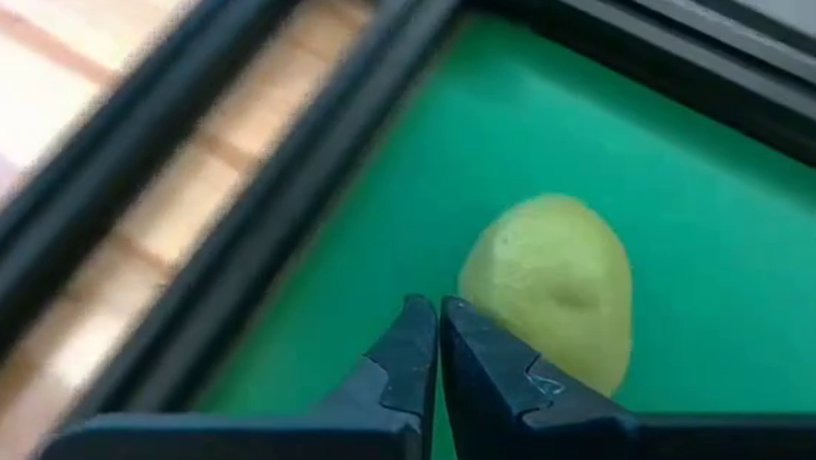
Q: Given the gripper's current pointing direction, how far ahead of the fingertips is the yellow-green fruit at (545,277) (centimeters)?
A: 1.3 cm
